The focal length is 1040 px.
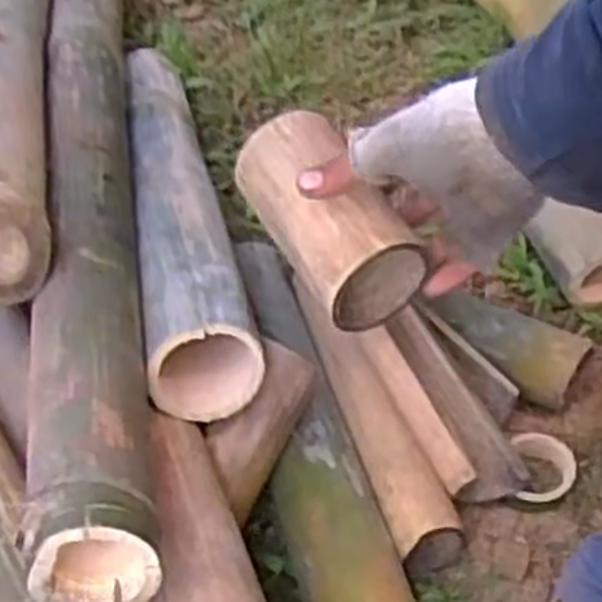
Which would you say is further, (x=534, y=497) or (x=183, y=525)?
(x=534, y=497)

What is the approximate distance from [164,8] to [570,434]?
2.640ft

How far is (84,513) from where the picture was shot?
0.49 m

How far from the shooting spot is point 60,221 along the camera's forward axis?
72.6cm

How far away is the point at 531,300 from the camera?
925 mm

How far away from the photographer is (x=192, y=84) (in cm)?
114.8

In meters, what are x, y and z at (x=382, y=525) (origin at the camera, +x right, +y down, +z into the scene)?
(0.056, 0.155, 0.705)

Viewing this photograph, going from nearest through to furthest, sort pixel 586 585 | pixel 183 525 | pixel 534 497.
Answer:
pixel 586 585
pixel 183 525
pixel 534 497

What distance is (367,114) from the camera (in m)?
1.16

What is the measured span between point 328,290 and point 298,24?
69.8 centimetres

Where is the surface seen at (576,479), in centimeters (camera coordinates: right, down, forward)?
(20.8, 13.4, 76.7)

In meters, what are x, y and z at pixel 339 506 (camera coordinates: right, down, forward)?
(0.026, 0.141, 0.704)

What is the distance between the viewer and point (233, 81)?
1.17 metres

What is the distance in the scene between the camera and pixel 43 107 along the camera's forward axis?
854mm

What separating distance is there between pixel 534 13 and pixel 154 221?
0.59 m

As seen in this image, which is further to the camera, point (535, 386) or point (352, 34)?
point (352, 34)

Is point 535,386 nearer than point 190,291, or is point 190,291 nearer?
point 190,291

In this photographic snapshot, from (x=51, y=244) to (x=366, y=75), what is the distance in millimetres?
603

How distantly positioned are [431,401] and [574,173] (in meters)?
0.24

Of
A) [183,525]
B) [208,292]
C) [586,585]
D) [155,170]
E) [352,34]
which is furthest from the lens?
[352,34]

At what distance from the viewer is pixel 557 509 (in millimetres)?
760

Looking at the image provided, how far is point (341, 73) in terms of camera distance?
1.20 meters

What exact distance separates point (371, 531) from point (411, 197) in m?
0.23
